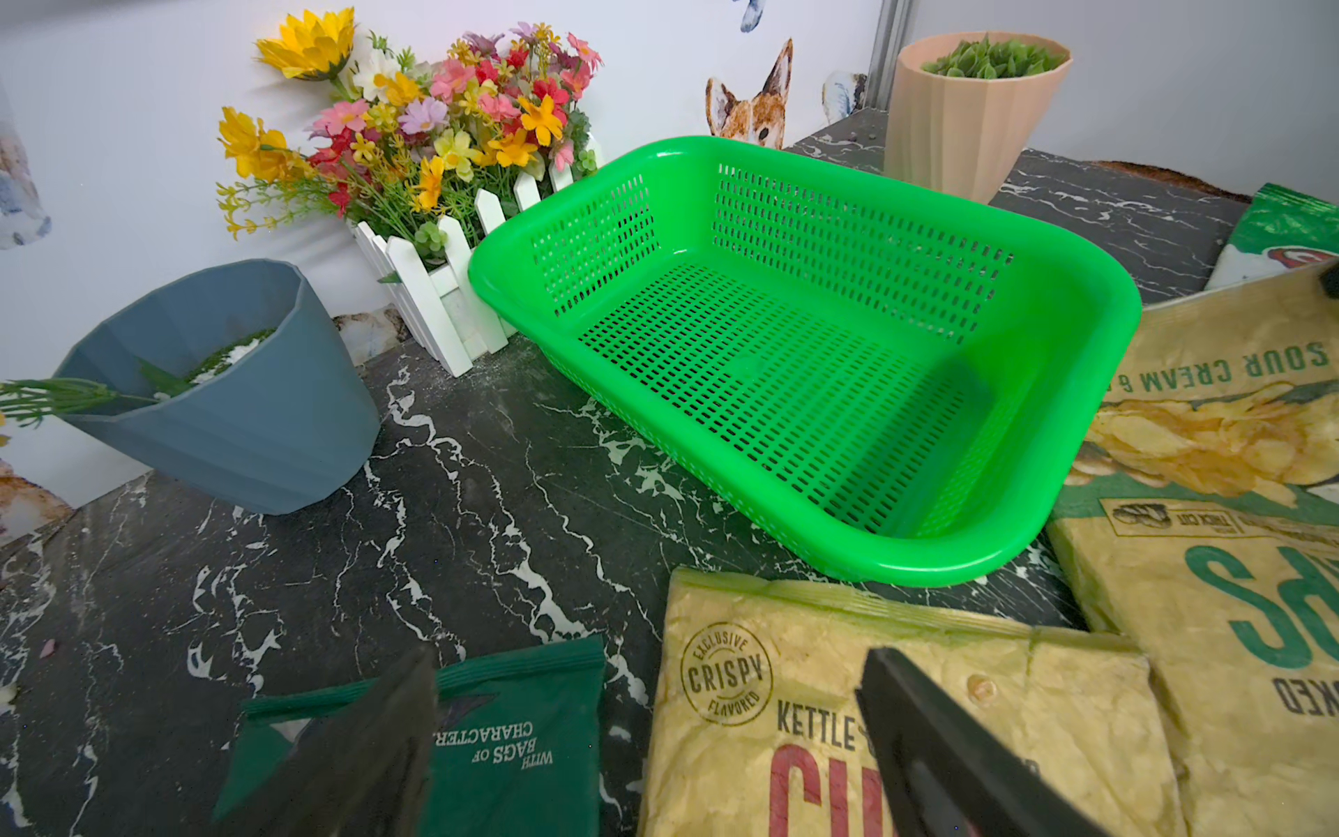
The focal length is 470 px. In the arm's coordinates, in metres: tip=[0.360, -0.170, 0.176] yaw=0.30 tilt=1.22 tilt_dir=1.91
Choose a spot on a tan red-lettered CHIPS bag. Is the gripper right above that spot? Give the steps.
Tan red-lettered CHIPS bag: at (760, 762)
Spot straight below the gripper: (687, 783)
Error right in the picture ≈ 0.032 m
Error up in the picture ≈ 0.007 m
Picture right, in the arm's axes = (cos(yaw), sin(yaw)) = (cos(0.30), sin(0.30)) = (0.955, 0.296)
Picture up, in the arm's axes = (-sin(yaw), cos(yaw)) = (-0.296, 0.955)
Move = error right × picture right + error up × picture up = 0.032 × (0.955, 0.296) + 0.007 × (-0.296, 0.955) = (0.028, 0.016) m
Target = tip + move = (0.360, -0.170) + (0.028, 0.016) = (0.388, -0.154) m
Length of the move = √(0.028² + 0.016²) = 0.032 m
Lined up (within 0.02 m)? 0.032 ≥ 0.02, so no
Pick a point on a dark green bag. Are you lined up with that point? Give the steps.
Dark green bag: at (513, 771)
Spot straight below the gripper: (687, 783)
Error right in the picture ≈ -0.079 m
Error up in the picture ≈ 0.005 m
Picture right, in the arm's axes = (cos(yaw), sin(yaw)) = (cos(0.30), sin(0.30)) = (0.955, 0.296)
Picture up, in the arm's axes = (-sin(yaw), cos(yaw)) = (-0.296, 0.955)
Move = error right × picture right + error up × picture up = -0.079 × (0.955, 0.296) + 0.005 × (-0.296, 0.955) = (-0.077, -0.019) m
Target = tip + move = (0.360, -0.170) + (-0.077, -0.019) = (0.283, -0.189) m
Length of the move = √((-0.077)² + (-0.019)²) = 0.079 m
Lined up (within 0.02 m)? 0.079 ≥ 0.02, so no
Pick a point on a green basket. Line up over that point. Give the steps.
Green basket: at (862, 341)
Spot straight below the gripper: (687, 783)
Error right in the picture ≈ 0.156 m
Error up in the picture ≈ 0.275 m
Picture right, in the arm's axes = (cos(yaw), sin(yaw)) = (cos(0.30), sin(0.30)) = (0.955, 0.296)
Picture up, in the arm's axes = (-sin(yaw), cos(yaw)) = (-0.296, 0.955)
Move = error right × picture right + error up × picture up = 0.156 × (0.955, 0.296) + 0.275 × (-0.296, 0.955) = (0.068, 0.309) m
Target = tip + move = (0.360, -0.170) + (0.068, 0.309) = (0.428, 0.139) m
Length of the move = √(0.068² + 0.309²) = 0.316 m
Lined up to begin with (within 0.02 m)? 0.316 ≥ 0.02, so no
